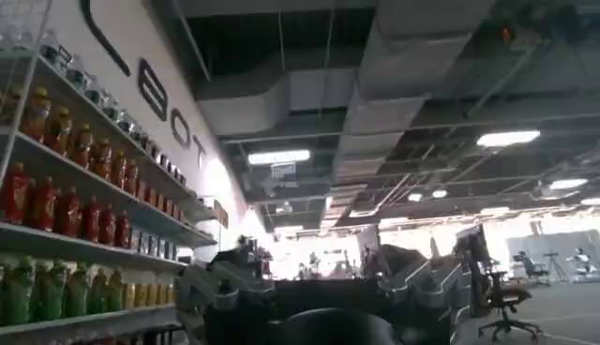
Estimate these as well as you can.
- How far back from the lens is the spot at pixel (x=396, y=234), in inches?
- 184.1 in
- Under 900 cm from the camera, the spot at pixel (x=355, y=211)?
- yes
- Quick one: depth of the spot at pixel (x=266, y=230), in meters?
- 4.638 m
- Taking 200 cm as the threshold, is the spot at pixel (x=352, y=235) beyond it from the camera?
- yes
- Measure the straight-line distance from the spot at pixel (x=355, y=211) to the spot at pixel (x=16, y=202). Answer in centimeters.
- 424.9 cm
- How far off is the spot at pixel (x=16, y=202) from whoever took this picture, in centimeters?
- 82.6 cm
